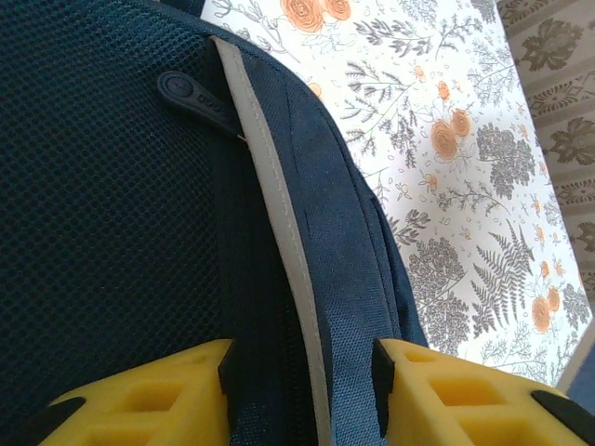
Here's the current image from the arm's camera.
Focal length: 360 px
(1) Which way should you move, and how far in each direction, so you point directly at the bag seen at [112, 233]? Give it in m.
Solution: left: 0.045 metres, up: 0.034 metres
